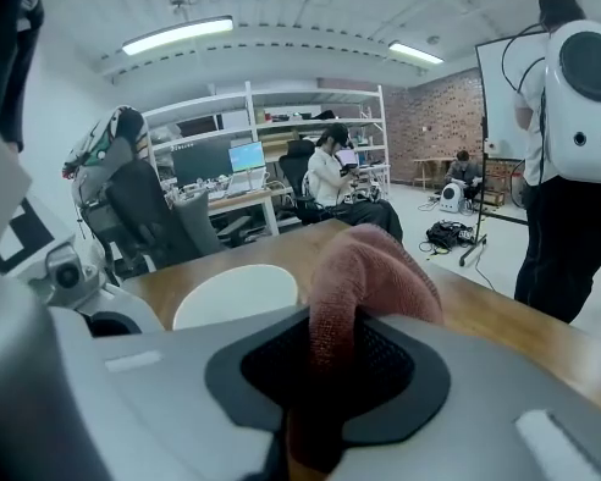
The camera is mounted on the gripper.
> the depth at the reddish-brown cloth located at <367, 274> (meters)? Format: JSON
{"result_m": 0.10}
> Is pixel <391, 235> at less than 0.7 m from the camera? Format: JSON
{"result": false}
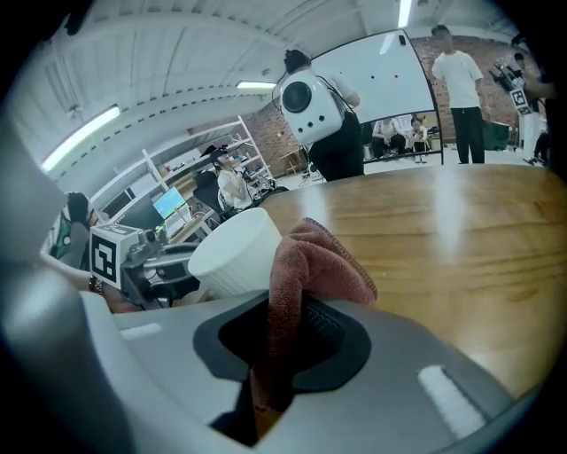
> the depth at the reddish-brown cloth located at <301, 270> (meters)? Format: JSON
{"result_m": 0.09}
> Is pixel <289, 324> at less than 0.14 m from the camera? Format: JSON
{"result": true}
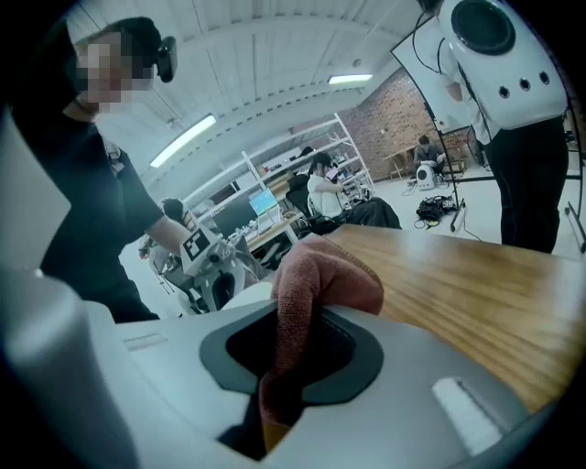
> the depth at pixel <302, 303> (meters)? Format: JSON
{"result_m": 0.08}
> Is pixel <307, 232> at less than 1.9 m from the camera? Format: JSON
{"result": false}
